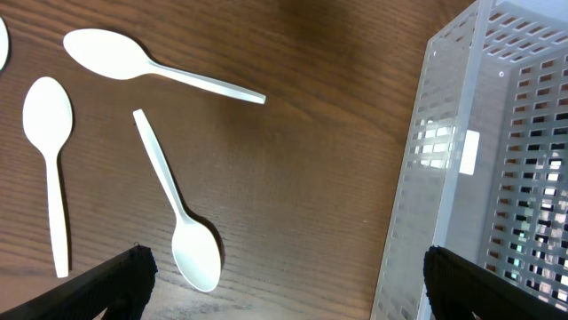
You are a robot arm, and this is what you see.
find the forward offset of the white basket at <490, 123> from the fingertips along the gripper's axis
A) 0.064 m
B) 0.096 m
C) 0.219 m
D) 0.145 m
C
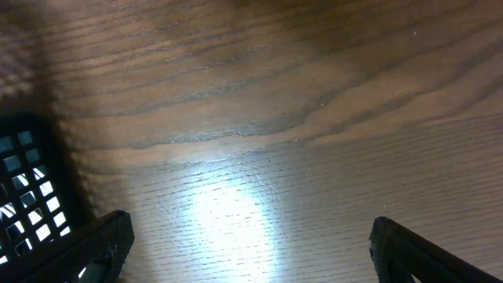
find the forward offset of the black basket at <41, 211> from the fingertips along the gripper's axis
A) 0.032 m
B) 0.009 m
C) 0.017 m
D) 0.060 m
D
